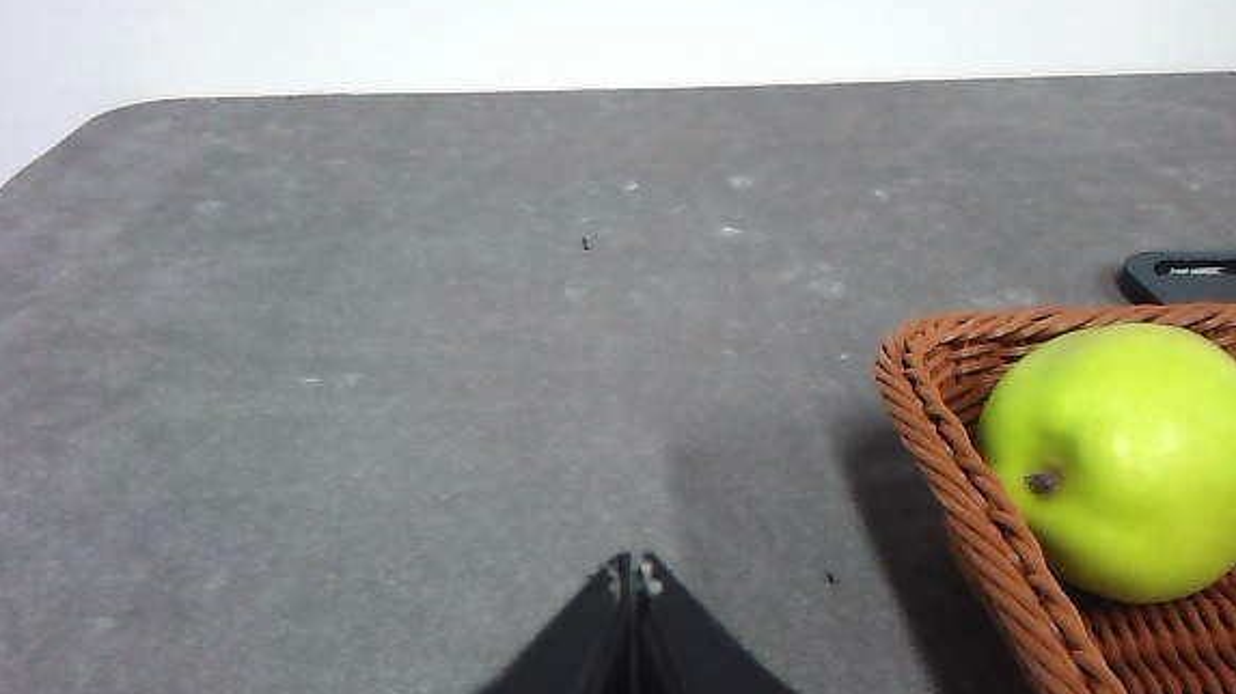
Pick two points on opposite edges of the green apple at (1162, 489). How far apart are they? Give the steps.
Physical span: about 7.1 cm
Edge pixels: (1067, 334), (1217, 578)
Span in pixels = sqrt((1217 - 1067)^2 + (578 - 334)^2) = 286 px
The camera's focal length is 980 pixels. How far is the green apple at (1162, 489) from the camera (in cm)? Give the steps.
Distance = focal length * physical span / span in pixels = 980 * 7.1 / 286 = 24.3 cm
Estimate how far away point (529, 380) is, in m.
0.404
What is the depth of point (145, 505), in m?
0.338
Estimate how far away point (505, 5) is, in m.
0.714
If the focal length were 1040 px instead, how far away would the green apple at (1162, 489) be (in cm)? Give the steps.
Distance = focal length * physical span / span in pixels = 1040 * 7.1 / 286 = 25.8 cm
